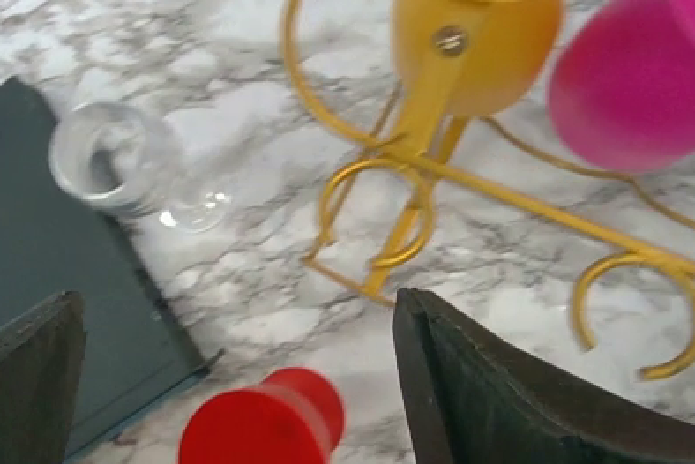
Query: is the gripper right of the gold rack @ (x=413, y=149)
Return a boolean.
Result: false
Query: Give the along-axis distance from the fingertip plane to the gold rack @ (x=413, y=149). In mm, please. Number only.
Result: 68
